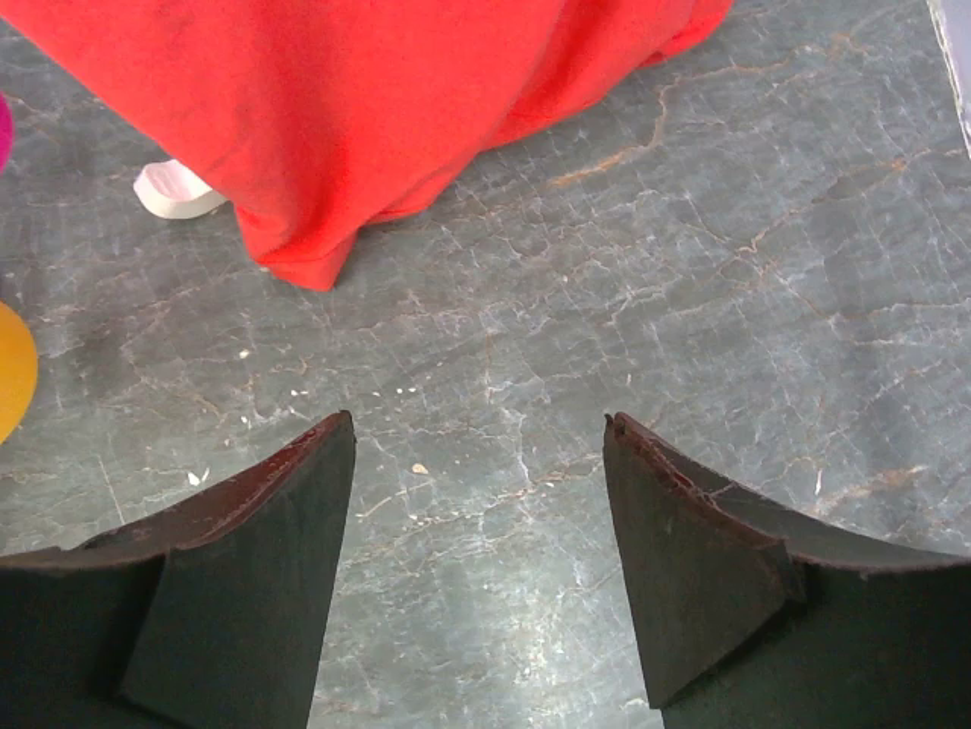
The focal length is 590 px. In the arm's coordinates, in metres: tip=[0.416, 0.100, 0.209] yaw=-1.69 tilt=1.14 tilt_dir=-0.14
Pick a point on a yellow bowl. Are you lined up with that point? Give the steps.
Yellow bowl: at (18, 353)
Going straight down, the gripper lands at: (464, 479)
Error right in the picture ≈ -0.175 m
Error up in the picture ≈ 0.040 m
Picture right, in the arm's axes = (cos(yaw), sin(yaw)) = (cos(-1.69), sin(-1.69)) = (-0.119, -0.993)
Picture up, in the arm's axes = (-sin(yaw), cos(yaw)) = (0.993, -0.119)
Move = error right * picture right + error up * picture up = -0.175 * (-0.119, -0.993) + 0.040 * (0.993, -0.119) = (0.061, 0.169) m
Target = tip + move = (0.416, 0.100) + (0.061, 0.169) = (0.477, 0.269) m
Length of the move = sqrt(0.061^2 + 0.169^2) = 0.180 m
Lined up (within 0.02 m)? 0.180 >= 0.02, so no
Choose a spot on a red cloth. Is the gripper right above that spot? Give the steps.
Red cloth: at (328, 114)
Going straight down, the gripper lands at: (464, 479)
Error right in the picture ≈ -0.057 m
Error up in the picture ≈ 0.135 m
Picture right, in the arm's axes = (cos(yaw), sin(yaw)) = (cos(-1.69), sin(-1.69)) = (-0.119, -0.993)
Picture up, in the arm's axes = (-sin(yaw), cos(yaw)) = (0.993, -0.119)
Move = error right * picture right + error up * picture up = -0.057 * (-0.119, -0.993) + 0.135 * (0.993, -0.119) = (0.141, 0.041) m
Target = tip + move = (0.416, 0.100) + (0.141, 0.041) = (0.557, 0.141) m
Length of the move = sqrt(0.141^2 + 0.041^2) = 0.147 m
Lined up (within 0.02 m)? 0.147 >= 0.02, so no
